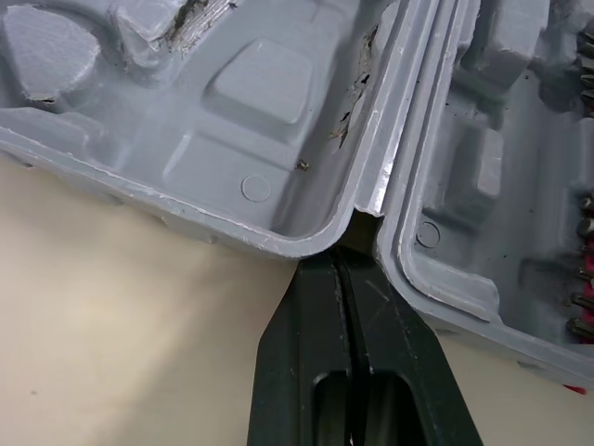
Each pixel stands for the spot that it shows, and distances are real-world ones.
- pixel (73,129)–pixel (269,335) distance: 6.2 cm
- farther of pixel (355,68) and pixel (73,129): pixel (355,68)
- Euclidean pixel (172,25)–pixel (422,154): 7.7 cm
